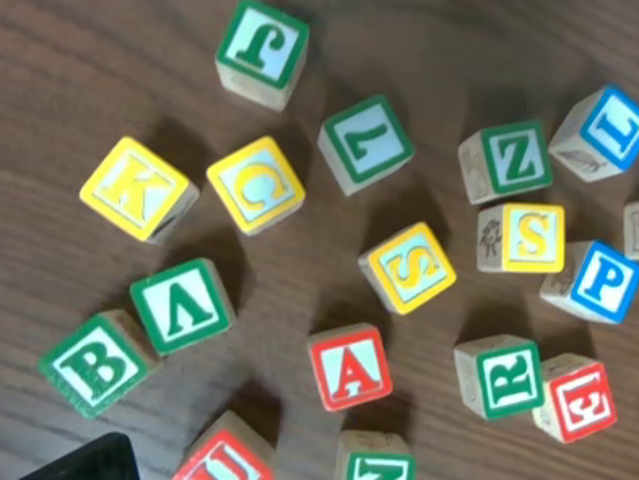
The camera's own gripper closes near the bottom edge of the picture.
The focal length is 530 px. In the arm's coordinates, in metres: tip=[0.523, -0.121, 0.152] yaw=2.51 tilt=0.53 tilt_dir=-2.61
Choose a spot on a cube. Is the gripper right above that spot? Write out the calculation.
Cube: at (352, 368)
Where the gripper would land: (315, 367)
Error right in the picture ≈ 0.015 m
Error up in the picture ≈ 0.000 m
Picture right, in the arm's axes = (cos(yaw), sin(yaw)) = (cos(2.51), sin(2.51)) = (-0.807, 0.590)
Picture up, in the arm's axes = (-sin(yaw), cos(yaw)) = (-0.590, -0.807)
Move = error right × picture right + error up × picture up = 0.015 × (-0.807, 0.590) + 0.000 × (-0.590, -0.807) = (-0.012, 0.009) m
Goal = tip + move = (0.523, -0.121) + (-0.012, 0.009) = (0.511, -0.112) m
Length of the move = √((-0.012)² + 0.009²) = 0.015 m
Lined up (within 0.02 m)? 0.015 < 0.02, so yes
